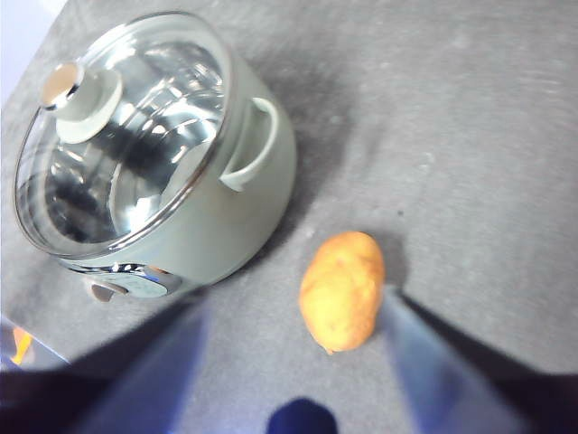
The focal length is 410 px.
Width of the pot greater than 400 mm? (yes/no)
No.

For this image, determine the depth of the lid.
Approximately 446 mm.

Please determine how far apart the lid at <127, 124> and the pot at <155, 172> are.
Approximately 59 mm.

